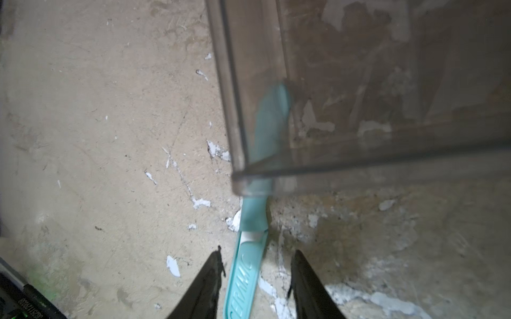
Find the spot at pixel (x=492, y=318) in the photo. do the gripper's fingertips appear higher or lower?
The gripper's fingertips are higher in the photo.
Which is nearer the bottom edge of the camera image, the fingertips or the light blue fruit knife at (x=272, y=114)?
The fingertips are nearer the bottom of the camera image than the light blue fruit knife at (x=272, y=114).
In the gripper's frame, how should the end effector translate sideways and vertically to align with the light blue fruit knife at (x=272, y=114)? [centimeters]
You'd move 1.0cm right and 6.1cm up.
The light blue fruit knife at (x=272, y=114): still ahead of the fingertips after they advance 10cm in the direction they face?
no
